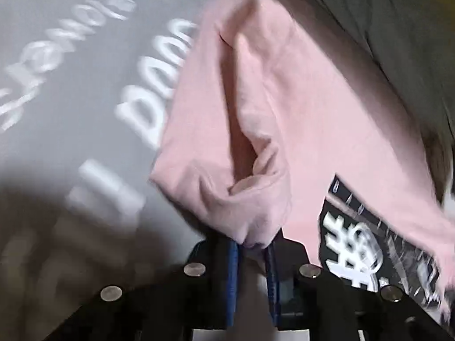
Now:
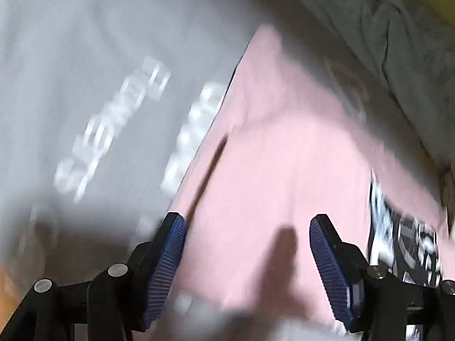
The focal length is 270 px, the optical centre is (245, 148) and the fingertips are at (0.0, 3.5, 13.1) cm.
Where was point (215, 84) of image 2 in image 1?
[187, 22]
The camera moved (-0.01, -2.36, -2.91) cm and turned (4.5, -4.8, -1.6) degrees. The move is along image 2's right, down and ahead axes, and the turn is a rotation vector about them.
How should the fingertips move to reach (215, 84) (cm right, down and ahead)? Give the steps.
Same point in image 1: (187, 22)
Lens distortion: too large to triangulate
Depth ≈ 18.4 cm
Right of the camera = (x - centre x) · depth / focal length = (215 - 245) · 18.4 / 270 = -2.0 cm
Down from the camera = (y - centre y) · depth / focal length = (84 - 148) · 18.4 / 270 = -4.4 cm
From the fingertips = (right, down, depth) - fingertips = (-2.0, -4.4, 18.4) - (0.0, 3.5, 13.1) = (-2.0, -7.9, 5.3) cm
Would the fingertips close on that exact spot? no
